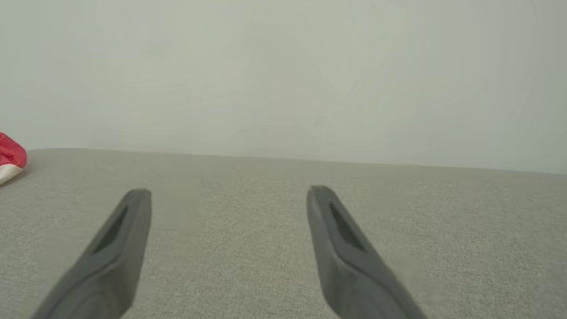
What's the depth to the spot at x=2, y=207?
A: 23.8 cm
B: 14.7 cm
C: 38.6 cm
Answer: C
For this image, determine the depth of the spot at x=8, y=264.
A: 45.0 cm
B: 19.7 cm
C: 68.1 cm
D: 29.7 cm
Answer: D
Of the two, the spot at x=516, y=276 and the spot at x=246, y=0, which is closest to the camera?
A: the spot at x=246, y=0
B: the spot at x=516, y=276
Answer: B
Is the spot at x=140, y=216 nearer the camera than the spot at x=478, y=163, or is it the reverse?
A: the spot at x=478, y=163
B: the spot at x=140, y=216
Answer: B
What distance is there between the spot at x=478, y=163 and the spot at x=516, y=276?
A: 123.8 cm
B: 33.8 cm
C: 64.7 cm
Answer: B
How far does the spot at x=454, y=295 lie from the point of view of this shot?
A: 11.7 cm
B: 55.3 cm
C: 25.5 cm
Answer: C
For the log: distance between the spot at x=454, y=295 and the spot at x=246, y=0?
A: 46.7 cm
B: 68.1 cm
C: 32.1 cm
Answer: A
